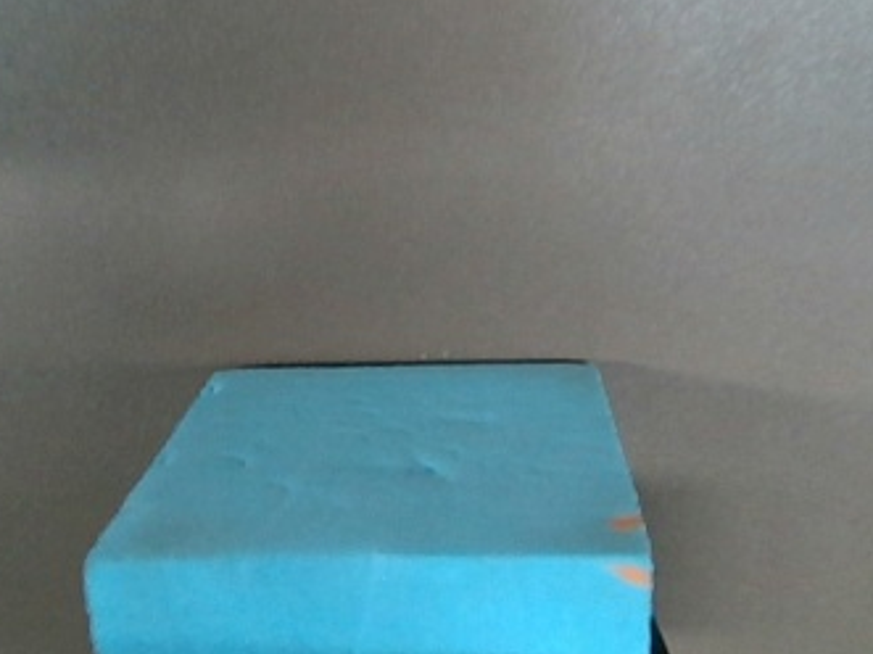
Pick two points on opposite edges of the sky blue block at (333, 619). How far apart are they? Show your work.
True span ≈ 6.2 cm
Opposite edges: (90, 619), (650, 619)
Span in pixels = 650 − 90 = 560 px
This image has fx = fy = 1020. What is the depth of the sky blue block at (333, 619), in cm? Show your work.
Depth = focal length × true span ÷ span in pixels = 1020 × 6.2 ÷ 560 = 11.3 cm
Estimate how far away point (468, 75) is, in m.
0.157
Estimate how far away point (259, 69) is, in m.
0.157
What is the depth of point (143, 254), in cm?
16.4
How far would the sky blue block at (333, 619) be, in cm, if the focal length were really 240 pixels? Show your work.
Depth = focal length × true span ÷ span in pixels = 240 × 6.2 ÷ 560 = 2.7 cm
